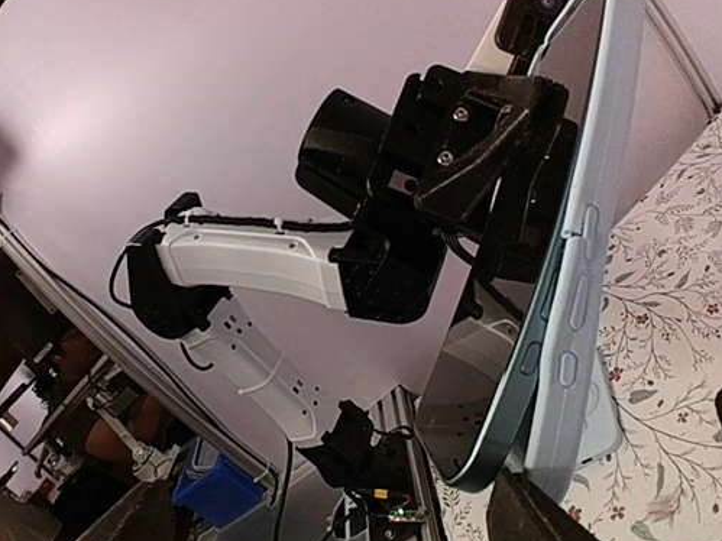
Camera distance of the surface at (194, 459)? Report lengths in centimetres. 86 centimetres.
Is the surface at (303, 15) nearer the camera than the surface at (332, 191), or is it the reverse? The surface at (332, 191).
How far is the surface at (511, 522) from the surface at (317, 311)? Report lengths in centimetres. 69 centimetres.
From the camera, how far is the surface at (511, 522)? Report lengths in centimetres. 8 centimetres.
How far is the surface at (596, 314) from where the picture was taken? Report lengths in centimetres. 10 centimetres.
